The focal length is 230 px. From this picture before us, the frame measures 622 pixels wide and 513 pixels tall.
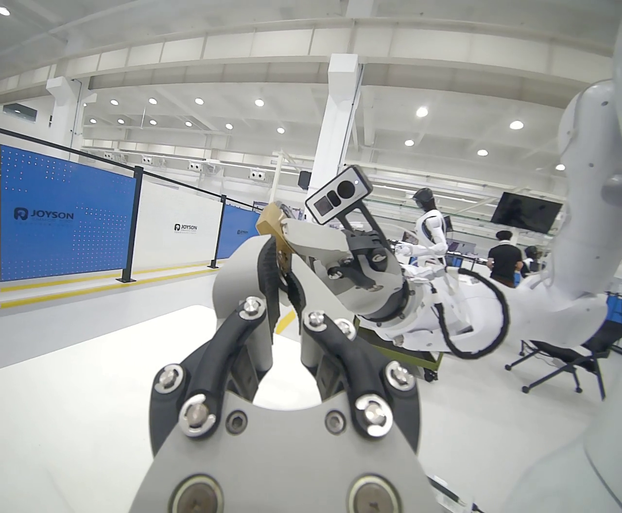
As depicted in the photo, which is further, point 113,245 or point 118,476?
point 113,245

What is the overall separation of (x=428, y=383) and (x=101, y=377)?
2.205 meters

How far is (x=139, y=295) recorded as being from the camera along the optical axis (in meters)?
2.054

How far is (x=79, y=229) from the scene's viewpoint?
1.837 metres

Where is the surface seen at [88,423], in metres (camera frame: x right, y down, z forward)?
(-0.284, 0.227, 0.293)

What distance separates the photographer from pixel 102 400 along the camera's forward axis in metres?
0.336

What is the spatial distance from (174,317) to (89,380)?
0.271 metres

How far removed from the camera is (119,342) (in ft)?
1.562

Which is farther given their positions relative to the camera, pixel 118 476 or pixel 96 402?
pixel 96 402

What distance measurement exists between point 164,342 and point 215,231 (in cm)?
322.2

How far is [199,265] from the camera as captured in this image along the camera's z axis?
3.522 metres

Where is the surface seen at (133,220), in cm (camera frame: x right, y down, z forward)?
(-160.6, -39.0, 228.1)

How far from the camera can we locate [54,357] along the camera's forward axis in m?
0.386

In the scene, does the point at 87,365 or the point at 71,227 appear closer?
the point at 87,365

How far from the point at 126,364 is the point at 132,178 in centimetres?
234.4

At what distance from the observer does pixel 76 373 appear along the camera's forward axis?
1.210 ft

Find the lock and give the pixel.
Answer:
(269, 224)

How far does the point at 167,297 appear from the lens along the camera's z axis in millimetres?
2192
